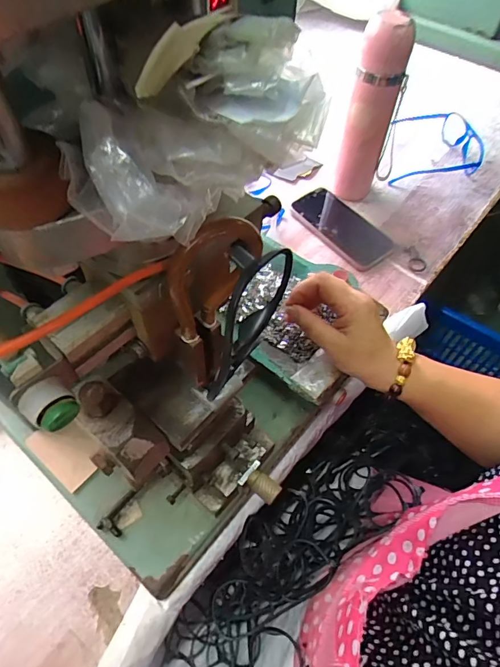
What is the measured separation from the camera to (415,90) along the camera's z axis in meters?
1.013

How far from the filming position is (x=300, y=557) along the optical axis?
493mm

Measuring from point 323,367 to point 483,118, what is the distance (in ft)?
3.404

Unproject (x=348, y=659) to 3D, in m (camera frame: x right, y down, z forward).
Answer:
(0.055, 0.182, 0.240)

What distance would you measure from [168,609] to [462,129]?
33.82 inches

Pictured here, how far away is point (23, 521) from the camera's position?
16.36 inches

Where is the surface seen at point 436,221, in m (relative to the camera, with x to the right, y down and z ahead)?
(0.290, -0.174, 0.666)

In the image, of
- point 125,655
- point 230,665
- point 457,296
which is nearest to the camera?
point 125,655

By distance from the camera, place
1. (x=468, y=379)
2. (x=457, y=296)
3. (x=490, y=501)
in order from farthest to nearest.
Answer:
(x=457, y=296), (x=468, y=379), (x=490, y=501)

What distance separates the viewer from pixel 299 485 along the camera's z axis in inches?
23.33

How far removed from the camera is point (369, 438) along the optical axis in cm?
64.9

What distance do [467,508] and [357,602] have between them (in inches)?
3.71

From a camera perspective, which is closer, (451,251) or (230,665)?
(230,665)

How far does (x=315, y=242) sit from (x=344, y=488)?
0.350 m

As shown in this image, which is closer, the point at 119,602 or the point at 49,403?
the point at 49,403

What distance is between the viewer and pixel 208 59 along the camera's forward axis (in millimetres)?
121

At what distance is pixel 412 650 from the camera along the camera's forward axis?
24.7 centimetres

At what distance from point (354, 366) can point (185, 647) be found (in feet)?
1.254

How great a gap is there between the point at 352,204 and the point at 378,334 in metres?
0.344

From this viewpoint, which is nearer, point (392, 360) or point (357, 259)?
point (392, 360)

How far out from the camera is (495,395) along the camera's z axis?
1.304 ft

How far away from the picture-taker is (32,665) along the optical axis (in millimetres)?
354

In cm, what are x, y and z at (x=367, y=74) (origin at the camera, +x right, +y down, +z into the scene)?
(14.5, -32.0, 53.2)
